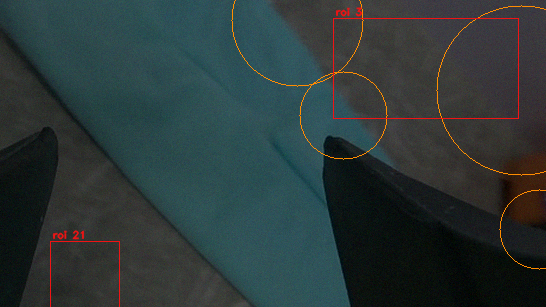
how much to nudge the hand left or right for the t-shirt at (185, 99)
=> left by 0.013 meters
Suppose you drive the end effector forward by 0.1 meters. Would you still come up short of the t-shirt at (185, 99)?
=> yes
